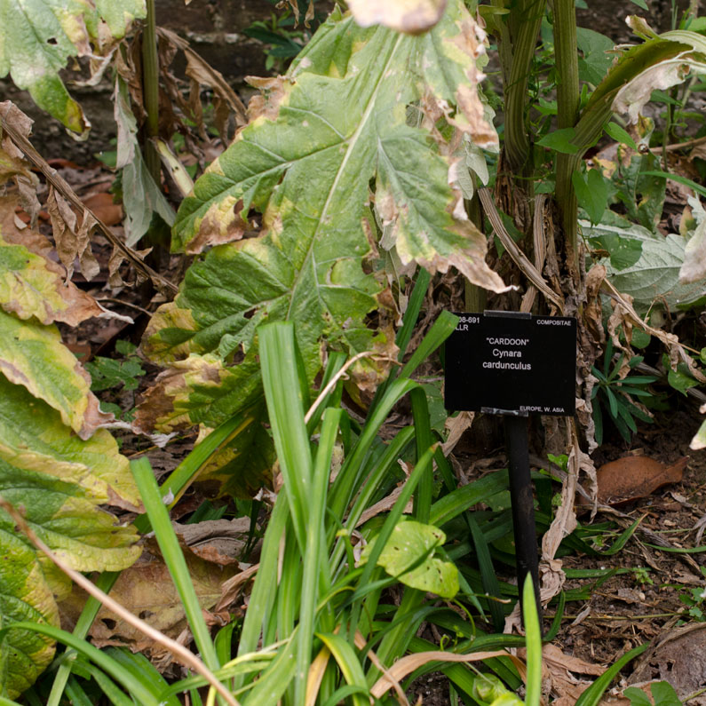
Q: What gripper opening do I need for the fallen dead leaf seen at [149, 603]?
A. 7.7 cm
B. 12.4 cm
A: A. 7.7 cm
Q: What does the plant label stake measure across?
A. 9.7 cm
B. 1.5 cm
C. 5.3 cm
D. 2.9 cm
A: A. 9.7 cm
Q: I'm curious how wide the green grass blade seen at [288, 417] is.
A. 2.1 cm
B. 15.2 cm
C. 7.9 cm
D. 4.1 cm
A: A. 2.1 cm
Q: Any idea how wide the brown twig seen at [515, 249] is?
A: 1.0 cm
